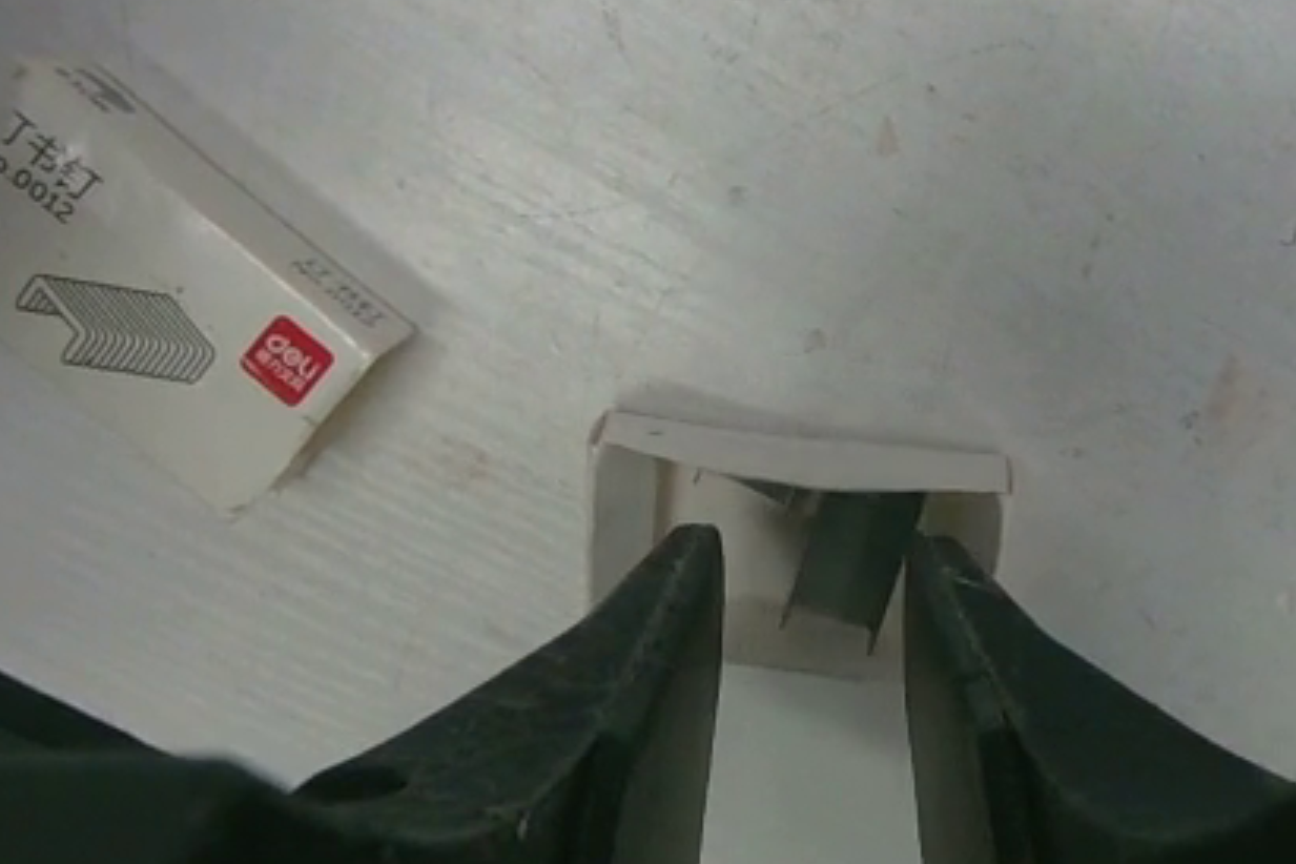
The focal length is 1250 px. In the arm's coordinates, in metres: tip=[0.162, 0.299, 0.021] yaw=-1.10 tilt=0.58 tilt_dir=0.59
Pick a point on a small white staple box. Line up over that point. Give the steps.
Small white staple box: at (96, 244)
Going straight down, the gripper lands at: (820, 518)
Offset right in the image ≈ -0.083 m
Offset up in the image ≈ 0.037 m
Image right, in the arm's axes = (cos(yaw), sin(yaw)) = (cos(-1.10), sin(-1.10)) = (0.454, -0.891)
Image up, in the arm's axes = (-sin(yaw), cos(yaw)) = (0.891, 0.454)
Move = offset right * image right + offset up * image up = -0.083 * (0.454, -0.891) + 0.037 * (0.891, 0.454) = (-0.005, 0.091) m
New position = tip + move = (0.162, 0.299) + (-0.005, 0.091) = (0.157, 0.390) m
Length of the move = sqrt((-0.005)^2 + 0.091^2) = 0.091 m
Lined up before moving (within 0.02 m)? 0.091 >= 0.02, so no
